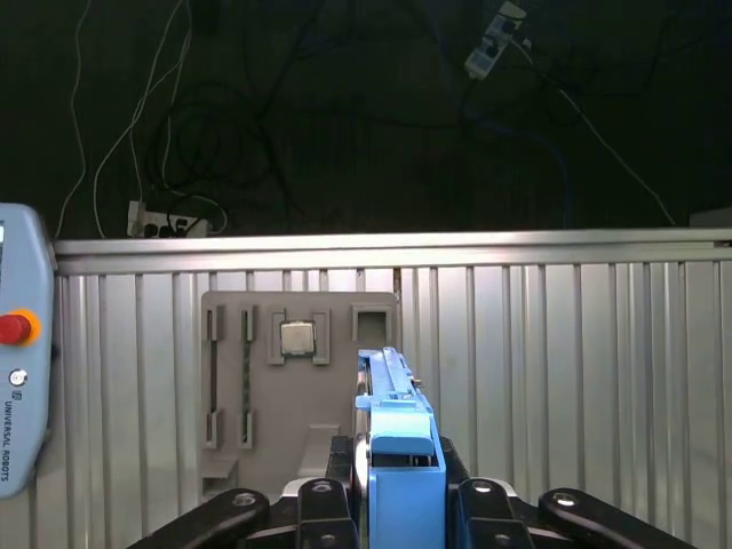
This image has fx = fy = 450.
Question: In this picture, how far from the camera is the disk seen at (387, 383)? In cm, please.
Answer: 18.4 centimetres.

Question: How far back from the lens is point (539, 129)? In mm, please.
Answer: 1329 millimetres.

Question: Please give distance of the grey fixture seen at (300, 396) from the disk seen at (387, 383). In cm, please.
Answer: 31.7 centimetres.

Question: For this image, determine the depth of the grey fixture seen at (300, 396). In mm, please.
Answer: 480 millimetres.

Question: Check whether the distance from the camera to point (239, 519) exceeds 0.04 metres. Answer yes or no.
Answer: Yes.

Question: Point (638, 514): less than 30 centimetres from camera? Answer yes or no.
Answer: No.

